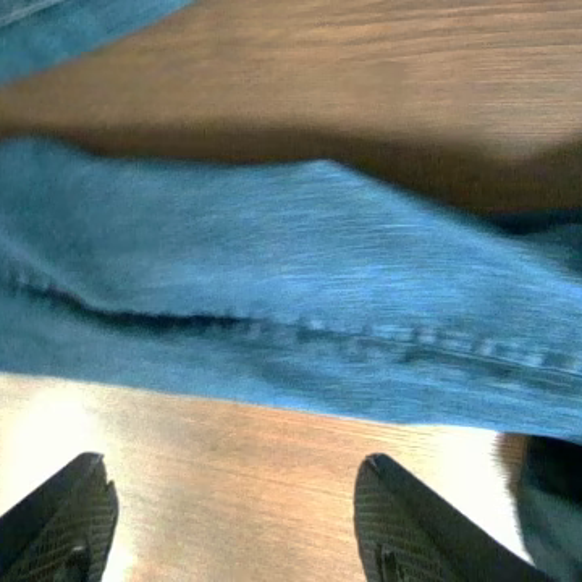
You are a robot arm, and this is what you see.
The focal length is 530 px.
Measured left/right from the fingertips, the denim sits 2.1cm right.
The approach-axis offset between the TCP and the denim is 18.2cm.
